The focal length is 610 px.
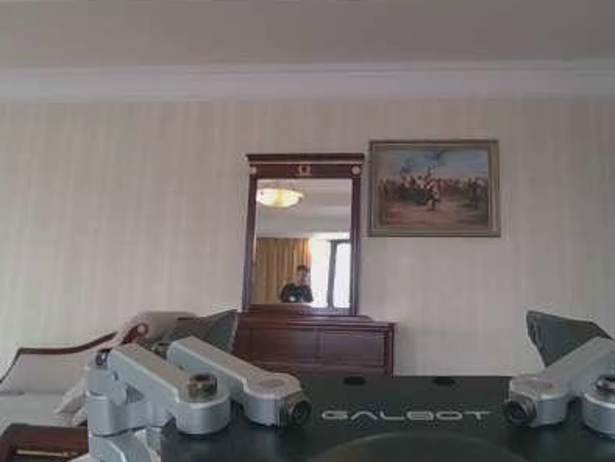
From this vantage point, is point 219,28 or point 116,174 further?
point 116,174

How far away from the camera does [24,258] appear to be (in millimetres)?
4020

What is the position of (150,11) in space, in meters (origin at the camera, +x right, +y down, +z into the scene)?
(-0.831, -1.169, 3.238)

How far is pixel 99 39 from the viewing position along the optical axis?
3620 millimetres

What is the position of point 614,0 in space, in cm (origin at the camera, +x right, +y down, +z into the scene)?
(152.7, -114.5, 285.1)

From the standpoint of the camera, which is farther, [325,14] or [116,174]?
[116,174]

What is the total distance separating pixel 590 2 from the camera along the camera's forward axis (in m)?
2.87

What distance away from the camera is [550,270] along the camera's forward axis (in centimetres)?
348.6

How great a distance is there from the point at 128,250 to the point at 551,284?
8.416 feet

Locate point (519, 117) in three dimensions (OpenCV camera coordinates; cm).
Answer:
(129.7, -69.3, 362.5)

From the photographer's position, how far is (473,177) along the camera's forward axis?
11.887 ft

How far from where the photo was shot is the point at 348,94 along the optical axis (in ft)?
12.53

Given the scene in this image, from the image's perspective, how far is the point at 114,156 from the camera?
4019 millimetres

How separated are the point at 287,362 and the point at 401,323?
0.76 m

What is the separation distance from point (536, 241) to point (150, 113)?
255.0cm

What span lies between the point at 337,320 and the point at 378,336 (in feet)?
0.73

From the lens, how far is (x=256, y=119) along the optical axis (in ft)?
12.79

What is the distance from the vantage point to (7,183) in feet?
13.47

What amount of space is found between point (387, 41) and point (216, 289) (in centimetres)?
179.8

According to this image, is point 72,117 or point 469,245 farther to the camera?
point 72,117

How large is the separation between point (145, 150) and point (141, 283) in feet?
2.77
